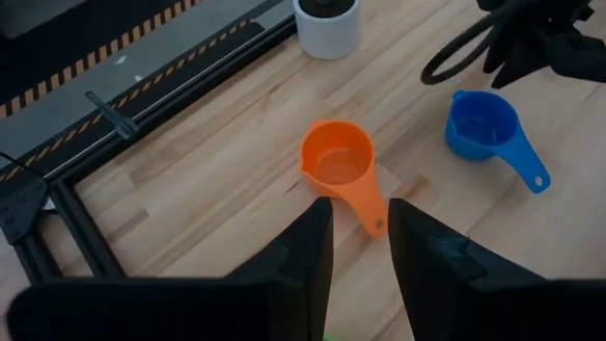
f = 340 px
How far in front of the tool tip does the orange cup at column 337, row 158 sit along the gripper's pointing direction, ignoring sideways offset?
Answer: approx. 30.6cm
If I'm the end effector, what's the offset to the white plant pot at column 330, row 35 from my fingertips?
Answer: left by 1.7cm / up by 5.4cm / forward by 40.7cm
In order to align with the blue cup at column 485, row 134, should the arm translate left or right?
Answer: right
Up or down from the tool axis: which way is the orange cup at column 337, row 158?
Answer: down
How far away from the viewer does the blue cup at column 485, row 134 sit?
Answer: approx. 44.2cm
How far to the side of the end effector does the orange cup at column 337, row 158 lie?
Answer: left by 0.7cm
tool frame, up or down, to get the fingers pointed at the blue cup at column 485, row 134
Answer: down
